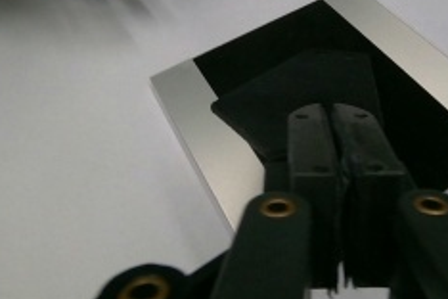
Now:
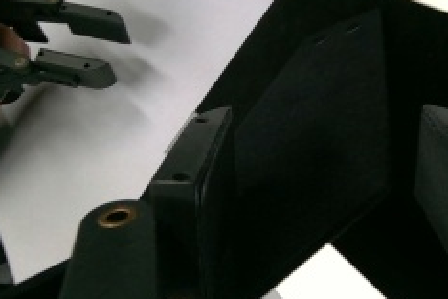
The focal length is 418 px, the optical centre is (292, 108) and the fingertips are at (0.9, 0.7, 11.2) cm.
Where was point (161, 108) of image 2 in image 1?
[157, 42]
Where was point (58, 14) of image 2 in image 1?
out of view
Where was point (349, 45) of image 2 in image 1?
[345, 64]
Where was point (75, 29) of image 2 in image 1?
out of view
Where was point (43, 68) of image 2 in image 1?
out of view
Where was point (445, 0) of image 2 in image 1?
[412, 70]
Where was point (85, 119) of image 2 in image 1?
[63, 16]
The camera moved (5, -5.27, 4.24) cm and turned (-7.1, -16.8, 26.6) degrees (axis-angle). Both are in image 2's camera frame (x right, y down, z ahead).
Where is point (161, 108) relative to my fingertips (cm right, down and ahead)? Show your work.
In image 1: (157, 42)
Lens distortion: small
Without the rotation = (157, 42) rotated by (7.1, 16.8, -26.6) degrees = (253, 33)
Parallax in x = 253 - 161 = 92 px
Pixels from centre = 253 - 292 = -39 px
Depth = (focal length × move right - pixels from centre × move ahead) / parallax = (418 × 5 - (-39) × 4.24) / 92 = (2090 - (-165.36)) / 92 = 2255.36 / 92 = 24.5 cm
Right of the camera = (x - centre x) × depth / focal length = (161 - 292) × 24.5 / 418 = -7.7 cm
Down from the camera = (y - centre y) × depth / focal length = (108 - 108) × 24.5 / 418 = 0.0 cm
From the fingertips = (right, down, depth) - fingertips = (-7.7, 0.0, 24.5) - (0.9, 0.7, 11.2) = (-8.6, -0.7, 13.3) cm
Would closing now pinch that exact spot? no
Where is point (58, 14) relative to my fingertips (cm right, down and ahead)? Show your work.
In image 1: out of view, so can't triangulate
Depth ≈ 26.5 cm
Right of the camera ≈ -15.0 cm
Down from the camera ≈ -6.0 cm
From the fingertips = (right, down, depth) - fingertips = (-15.0, -6.0, 26.5) - (0.9, 0.7, 11.2) = (-15.9, -6.7, 15.3) cm
Would closing now pinch that exact spot? no
